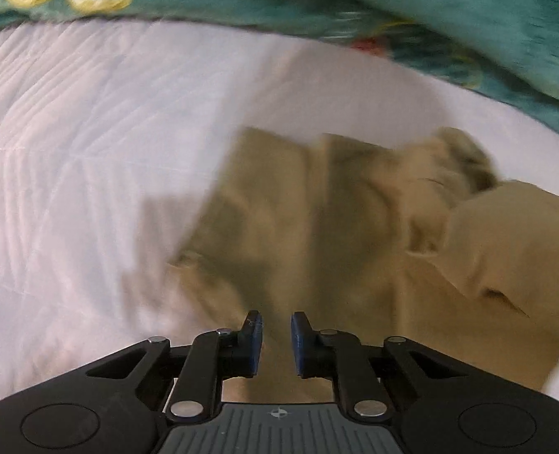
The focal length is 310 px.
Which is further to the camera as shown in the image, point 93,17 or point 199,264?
point 93,17

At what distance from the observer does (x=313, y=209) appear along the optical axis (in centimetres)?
24.8

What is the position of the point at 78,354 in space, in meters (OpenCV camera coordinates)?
(-0.155, 0.095, 0.190)

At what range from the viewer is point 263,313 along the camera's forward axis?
0.222m

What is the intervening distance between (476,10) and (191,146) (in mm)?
324

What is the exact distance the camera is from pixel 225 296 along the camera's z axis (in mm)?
221

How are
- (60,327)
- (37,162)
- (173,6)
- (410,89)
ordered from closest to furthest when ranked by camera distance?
1. (60,327)
2. (37,162)
3. (173,6)
4. (410,89)

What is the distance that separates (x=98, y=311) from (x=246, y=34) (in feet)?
1.031

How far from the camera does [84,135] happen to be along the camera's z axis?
241mm

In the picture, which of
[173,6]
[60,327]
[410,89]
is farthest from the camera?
[410,89]

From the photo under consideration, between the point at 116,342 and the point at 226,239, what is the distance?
0.117 metres

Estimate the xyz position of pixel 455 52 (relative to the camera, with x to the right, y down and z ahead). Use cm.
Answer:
(22.2, -22.6, 30.9)

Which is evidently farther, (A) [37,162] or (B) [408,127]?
(B) [408,127]

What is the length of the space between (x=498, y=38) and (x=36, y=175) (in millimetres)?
499

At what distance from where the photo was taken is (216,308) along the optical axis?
21.7cm

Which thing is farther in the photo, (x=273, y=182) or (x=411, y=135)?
(x=411, y=135)

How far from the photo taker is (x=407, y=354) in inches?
3.18

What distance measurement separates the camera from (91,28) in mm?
276

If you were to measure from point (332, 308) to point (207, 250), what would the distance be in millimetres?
104

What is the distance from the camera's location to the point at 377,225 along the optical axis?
255mm

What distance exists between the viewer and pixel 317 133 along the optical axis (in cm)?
28.0

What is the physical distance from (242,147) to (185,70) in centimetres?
11.2

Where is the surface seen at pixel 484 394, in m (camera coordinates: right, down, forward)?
(0.048, 0.039, 0.054)
